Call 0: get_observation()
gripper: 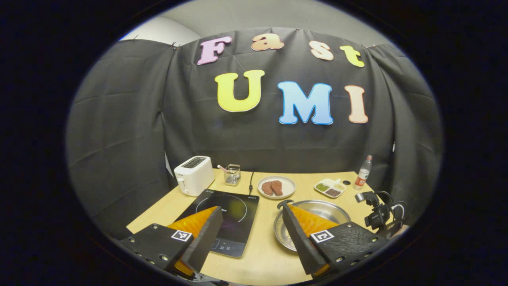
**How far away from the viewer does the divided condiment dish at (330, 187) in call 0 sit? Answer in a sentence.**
The divided condiment dish at (330, 187) in call 0 sits 61.0 cm from the camera.

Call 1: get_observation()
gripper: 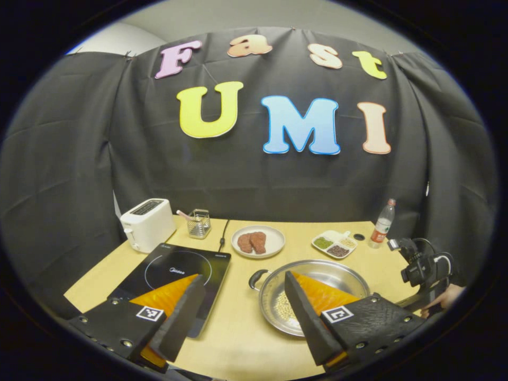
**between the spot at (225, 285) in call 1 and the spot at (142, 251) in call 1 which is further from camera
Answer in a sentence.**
For the spot at (225, 285) in call 1 versus the spot at (142, 251) in call 1, the deeper object is the spot at (142, 251) in call 1.

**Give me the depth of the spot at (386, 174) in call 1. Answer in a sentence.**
The spot at (386, 174) in call 1 lies at roughly 76.8 cm from the camera.

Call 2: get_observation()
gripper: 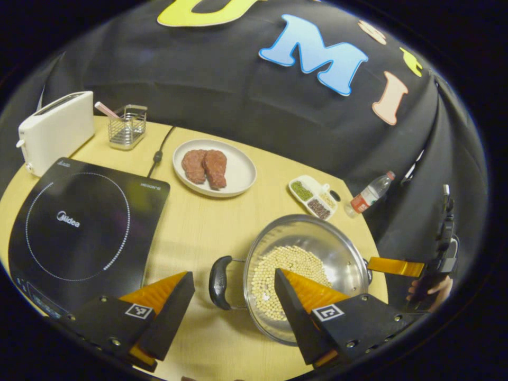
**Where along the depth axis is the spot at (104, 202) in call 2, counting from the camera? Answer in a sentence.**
The camera sees the spot at (104, 202) in call 2 at a depth of 18.8 cm.

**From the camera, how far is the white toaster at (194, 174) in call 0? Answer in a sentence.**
Relative to the camera, the white toaster at (194, 174) in call 0 sits at a depth of 58.1 cm.

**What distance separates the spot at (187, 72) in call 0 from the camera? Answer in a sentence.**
Relative to the camera, the spot at (187, 72) in call 0 sits at a depth of 82.3 cm.

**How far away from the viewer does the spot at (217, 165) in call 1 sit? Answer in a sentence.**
The spot at (217, 165) in call 1 sits 83.7 cm from the camera.

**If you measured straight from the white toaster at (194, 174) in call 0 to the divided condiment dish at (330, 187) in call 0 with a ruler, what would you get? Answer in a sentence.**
Measured in 3D, the distance from the white toaster at (194, 174) in call 0 to the divided condiment dish at (330, 187) in call 0 is 76.2 cm.

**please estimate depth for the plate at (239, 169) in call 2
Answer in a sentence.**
The camera is separated from the plate at (239, 169) in call 2 by 45.6 cm.

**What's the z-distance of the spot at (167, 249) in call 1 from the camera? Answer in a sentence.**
The spot at (167, 249) in call 1 appears at a camera distance of 53.6 cm.

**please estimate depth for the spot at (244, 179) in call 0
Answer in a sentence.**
The camera is separated from the spot at (244, 179) in call 0 by 81.7 cm.

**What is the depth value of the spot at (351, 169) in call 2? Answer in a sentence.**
The spot at (351, 169) in call 2 is at a depth of 79.6 cm.

